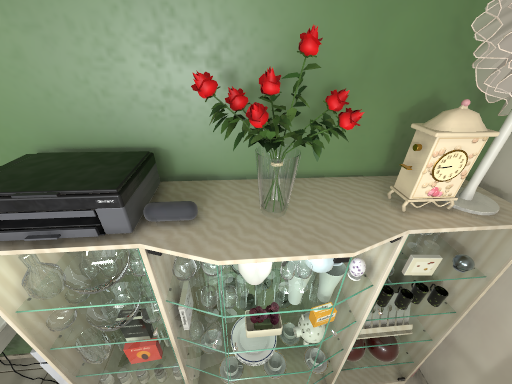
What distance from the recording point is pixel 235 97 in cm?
56.7

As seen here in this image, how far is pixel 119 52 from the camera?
0.68m

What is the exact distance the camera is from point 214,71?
73.2 cm

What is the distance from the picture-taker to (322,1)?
0.67 metres

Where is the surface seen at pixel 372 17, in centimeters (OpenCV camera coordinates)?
(36.6, -54.8, 69.8)

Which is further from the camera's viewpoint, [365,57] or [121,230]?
[365,57]

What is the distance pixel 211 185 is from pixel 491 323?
1411 mm

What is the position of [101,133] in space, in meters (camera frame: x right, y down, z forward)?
(-0.555, -0.210, 0.798)

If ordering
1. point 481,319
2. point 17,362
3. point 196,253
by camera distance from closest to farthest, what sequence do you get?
point 196,253, point 481,319, point 17,362

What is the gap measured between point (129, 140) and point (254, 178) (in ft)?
1.63

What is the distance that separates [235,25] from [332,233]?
0.69 m

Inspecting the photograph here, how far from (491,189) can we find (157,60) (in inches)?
57.57

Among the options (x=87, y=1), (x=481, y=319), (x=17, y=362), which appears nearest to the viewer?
(x=87, y=1)

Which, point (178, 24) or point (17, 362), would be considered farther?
point (17, 362)

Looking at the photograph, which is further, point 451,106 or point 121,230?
point 451,106

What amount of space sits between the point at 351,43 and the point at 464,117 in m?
0.40

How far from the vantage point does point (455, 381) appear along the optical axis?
119.8 cm

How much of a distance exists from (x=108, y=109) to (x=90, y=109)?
5.8 cm

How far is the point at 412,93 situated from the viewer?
2.731ft

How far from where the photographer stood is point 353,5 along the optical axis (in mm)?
678

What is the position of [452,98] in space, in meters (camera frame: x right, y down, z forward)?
(0.758, -0.361, 0.857)

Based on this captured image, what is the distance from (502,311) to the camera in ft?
3.20

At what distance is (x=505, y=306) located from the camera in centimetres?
96.3
